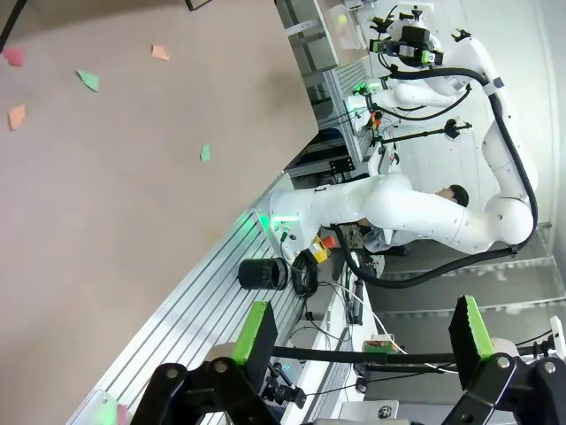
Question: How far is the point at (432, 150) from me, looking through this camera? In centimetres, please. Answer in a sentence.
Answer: The camera is separated from the point at (432, 150) by 316.1 centimetres.

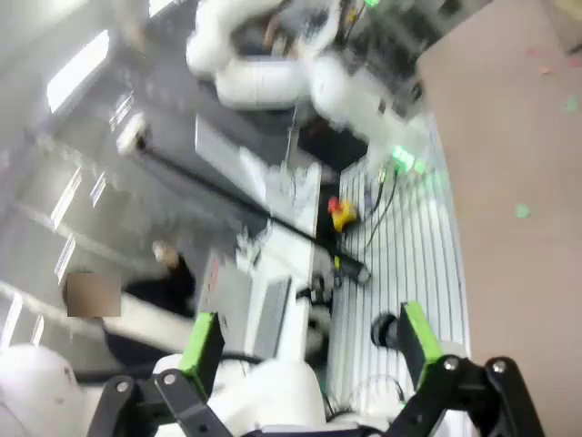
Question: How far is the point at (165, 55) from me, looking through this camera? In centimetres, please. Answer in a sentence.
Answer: The camera is separated from the point at (165, 55) by 338.7 centimetres.

